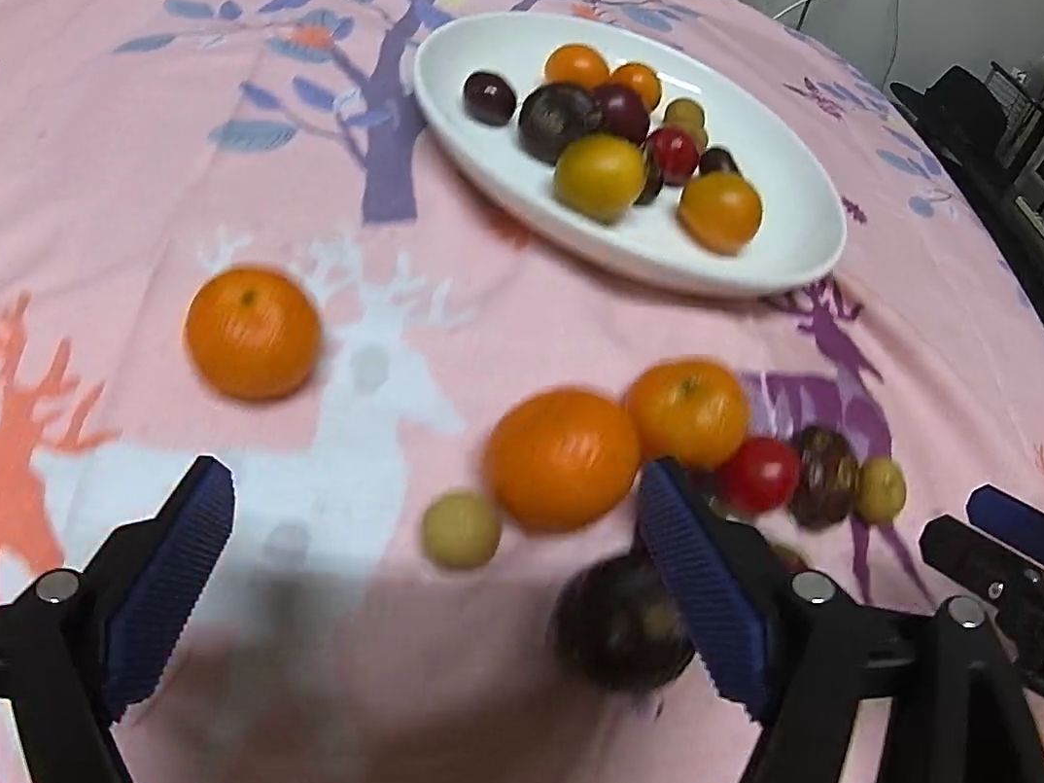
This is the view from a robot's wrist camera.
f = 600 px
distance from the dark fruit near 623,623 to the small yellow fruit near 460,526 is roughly 5.3 centimetres
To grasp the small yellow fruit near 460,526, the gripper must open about 2.3 centimetres.
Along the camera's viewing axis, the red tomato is 17.2 centimetres out.
